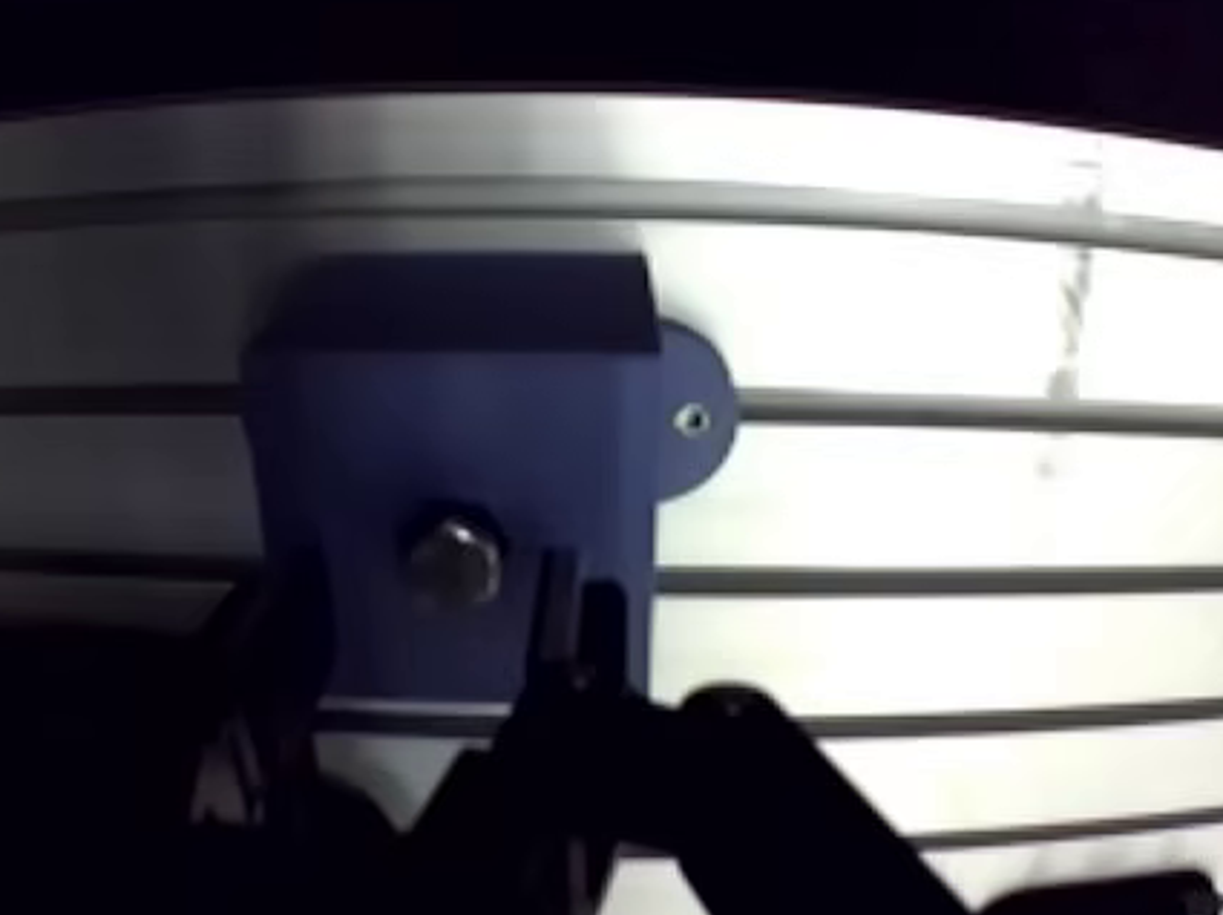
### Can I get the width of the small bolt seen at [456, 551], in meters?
About 0.017m.

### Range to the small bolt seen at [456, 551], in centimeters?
About 19.1cm.

